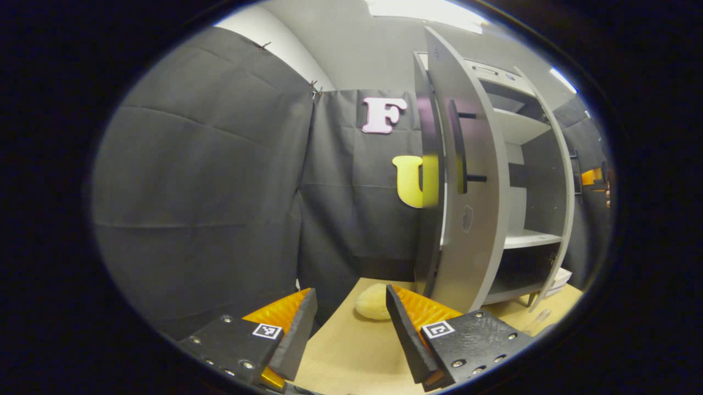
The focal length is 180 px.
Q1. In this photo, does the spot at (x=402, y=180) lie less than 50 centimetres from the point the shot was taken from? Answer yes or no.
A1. no

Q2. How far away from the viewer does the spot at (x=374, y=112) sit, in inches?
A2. 39.4 inches

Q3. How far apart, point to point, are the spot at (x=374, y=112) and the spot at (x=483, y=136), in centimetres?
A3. 100.8 centimetres

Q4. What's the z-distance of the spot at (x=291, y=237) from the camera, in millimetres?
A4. 894 millimetres

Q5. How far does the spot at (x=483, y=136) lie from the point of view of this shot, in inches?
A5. 6.3 inches

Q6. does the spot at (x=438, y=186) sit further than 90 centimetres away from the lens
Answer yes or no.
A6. no

